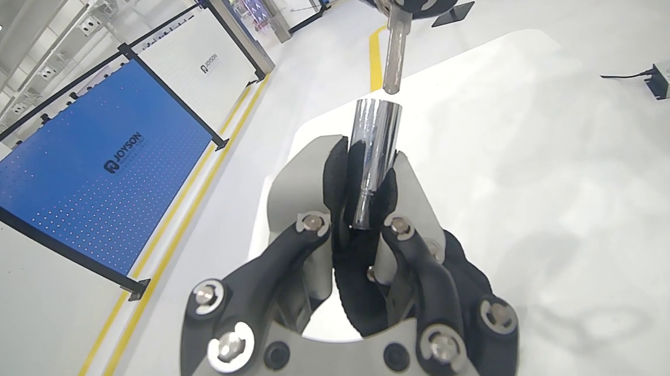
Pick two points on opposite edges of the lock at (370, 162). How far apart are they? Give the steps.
Actual size ≈ 5.1 cm
Opposite edges: (360, 229), (380, 100)
Apparent size = sqrt((380 - 360)^2 + (229 - 100)^2) = 131 px
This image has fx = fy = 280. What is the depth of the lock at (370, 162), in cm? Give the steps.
Distance = focal length * actual size / apparent size = 280 * 5.1 / 131 = 10.9 cm
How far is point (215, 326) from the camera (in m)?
0.067
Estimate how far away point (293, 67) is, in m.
3.543
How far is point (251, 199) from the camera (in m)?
1.868
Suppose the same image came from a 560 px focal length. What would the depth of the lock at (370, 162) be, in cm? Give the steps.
Distance = focal length * actual size / apparent size = 560 * 5.1 / 131 = 21.8 cm
